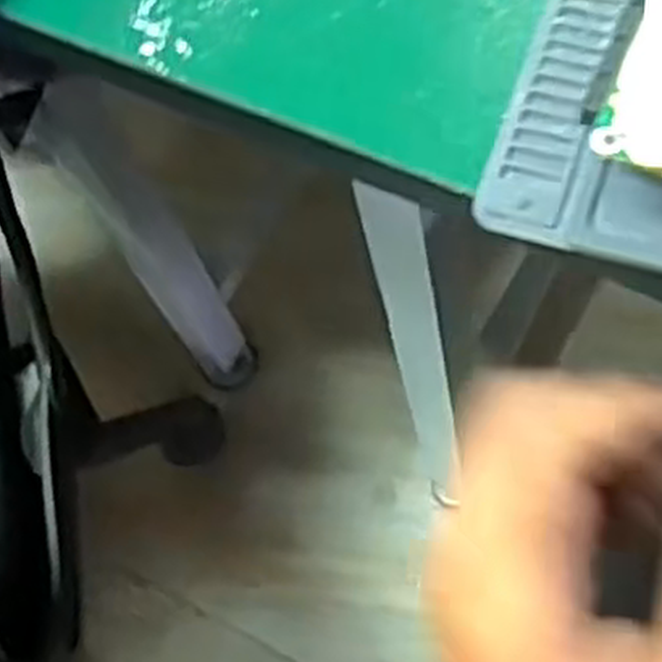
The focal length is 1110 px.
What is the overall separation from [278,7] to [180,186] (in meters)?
0.68

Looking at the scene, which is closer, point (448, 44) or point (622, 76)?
point (622, 76)

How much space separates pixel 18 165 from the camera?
94.9 centimetres

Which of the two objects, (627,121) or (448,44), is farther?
(448,44)

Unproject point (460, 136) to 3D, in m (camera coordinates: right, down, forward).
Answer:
(0.037, -0.055, 0.307)

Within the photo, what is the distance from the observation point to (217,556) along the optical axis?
1.11m

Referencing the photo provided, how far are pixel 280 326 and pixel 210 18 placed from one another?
2.461 ft

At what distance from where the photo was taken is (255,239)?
1048 millimetres

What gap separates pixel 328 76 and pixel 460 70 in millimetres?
39

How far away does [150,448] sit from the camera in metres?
1.08

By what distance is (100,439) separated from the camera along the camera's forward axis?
3.466 ft

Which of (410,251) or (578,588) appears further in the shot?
(410,251)

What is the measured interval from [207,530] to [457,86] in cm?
84.6

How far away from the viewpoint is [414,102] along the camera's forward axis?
0.32 m

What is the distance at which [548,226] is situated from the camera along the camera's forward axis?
0.29 meters

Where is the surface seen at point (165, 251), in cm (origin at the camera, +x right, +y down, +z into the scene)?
(-13.5, -6.6, 91.6)

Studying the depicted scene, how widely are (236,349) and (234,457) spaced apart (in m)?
0.11

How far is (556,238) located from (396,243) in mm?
319

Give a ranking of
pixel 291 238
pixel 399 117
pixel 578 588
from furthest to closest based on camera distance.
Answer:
1. pixel 291 238
2. pixel 399 117
3. pixel 578 588

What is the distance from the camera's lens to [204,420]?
108.9 cm

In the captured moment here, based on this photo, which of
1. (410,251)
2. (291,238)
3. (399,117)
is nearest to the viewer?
(399,117)

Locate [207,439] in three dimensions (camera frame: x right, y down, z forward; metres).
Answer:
(-0.118, 0.104, 1.096)

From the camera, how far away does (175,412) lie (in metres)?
1.08
